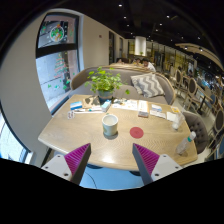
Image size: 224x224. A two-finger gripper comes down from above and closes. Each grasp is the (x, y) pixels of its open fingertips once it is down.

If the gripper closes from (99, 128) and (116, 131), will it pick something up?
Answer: No

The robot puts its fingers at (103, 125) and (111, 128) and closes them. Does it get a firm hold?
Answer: No

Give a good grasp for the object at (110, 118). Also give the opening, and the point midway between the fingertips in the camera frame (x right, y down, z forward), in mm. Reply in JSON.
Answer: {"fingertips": [[101, 124], [118, 126]], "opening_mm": 90, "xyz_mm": [-12, 74, 475]}

